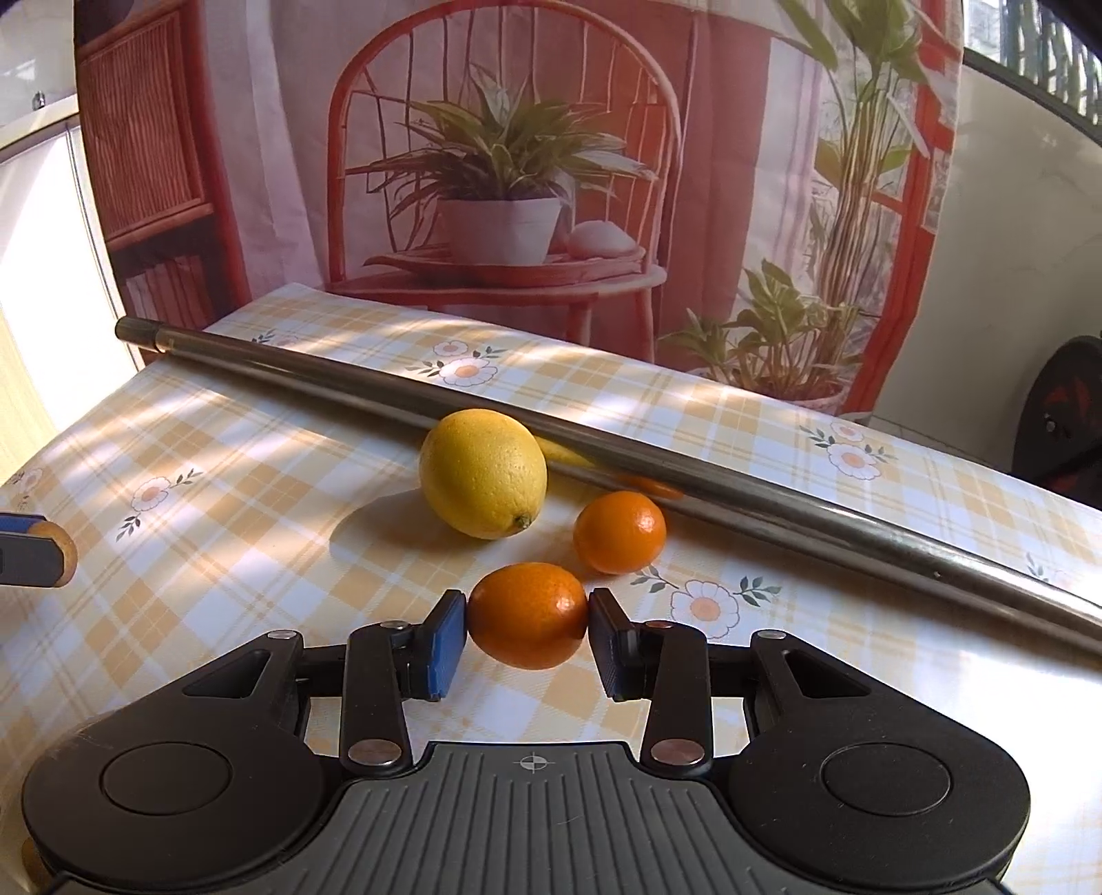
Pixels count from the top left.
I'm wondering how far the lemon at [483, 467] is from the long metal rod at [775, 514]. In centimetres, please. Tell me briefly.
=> Looks like 13.5 cm.
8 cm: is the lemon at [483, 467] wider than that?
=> no
